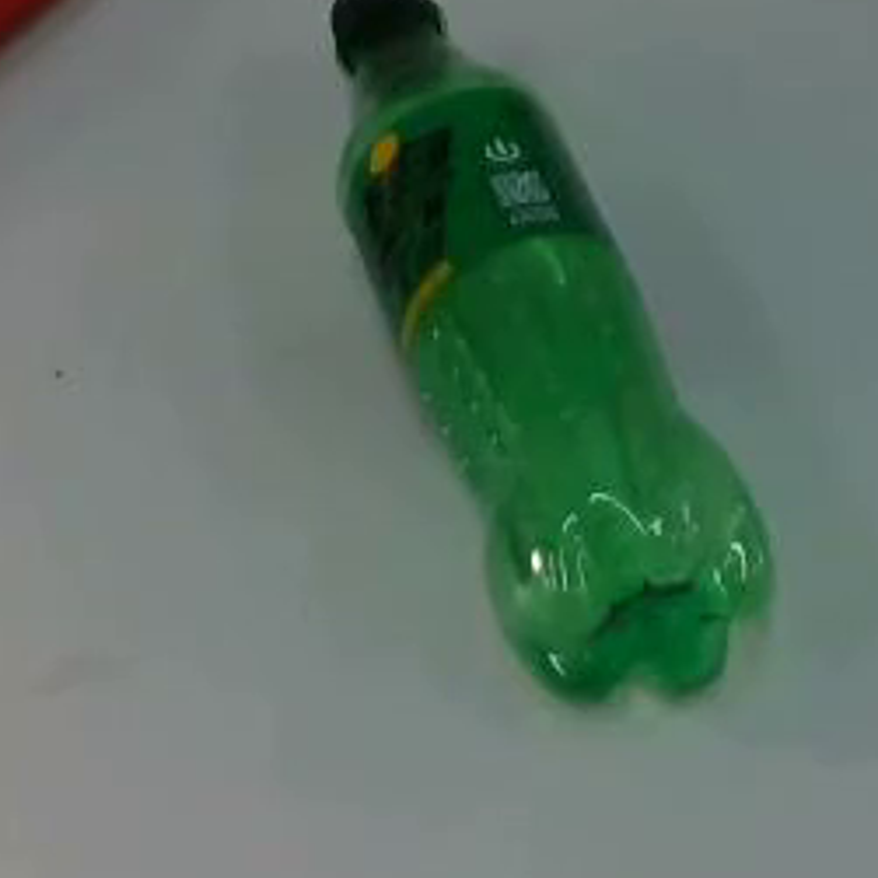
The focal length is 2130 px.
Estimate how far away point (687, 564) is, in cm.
45.1
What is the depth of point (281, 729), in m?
0.47
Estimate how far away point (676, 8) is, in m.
0.64
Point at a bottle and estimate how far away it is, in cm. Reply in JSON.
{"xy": [624, 522], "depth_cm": 44.9}
